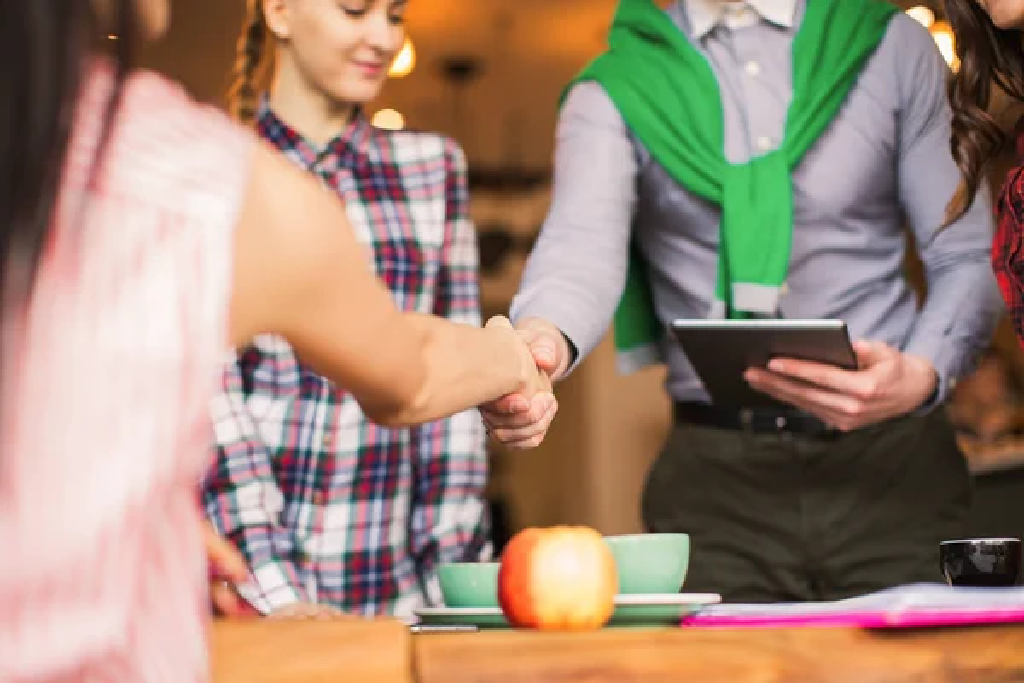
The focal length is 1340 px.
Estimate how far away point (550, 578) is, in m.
0.99
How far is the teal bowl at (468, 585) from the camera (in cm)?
110.2
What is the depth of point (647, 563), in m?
1.09
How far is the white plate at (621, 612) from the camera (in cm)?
102.3
